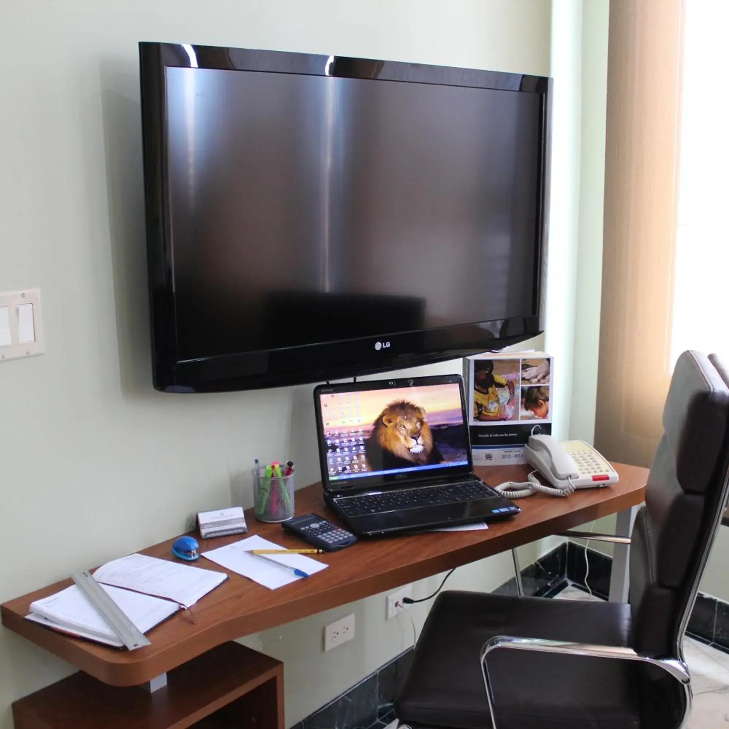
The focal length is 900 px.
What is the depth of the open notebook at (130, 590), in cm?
158.2
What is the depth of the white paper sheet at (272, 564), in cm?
173.2
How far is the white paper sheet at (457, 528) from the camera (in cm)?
192.7
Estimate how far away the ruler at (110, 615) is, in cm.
150.7
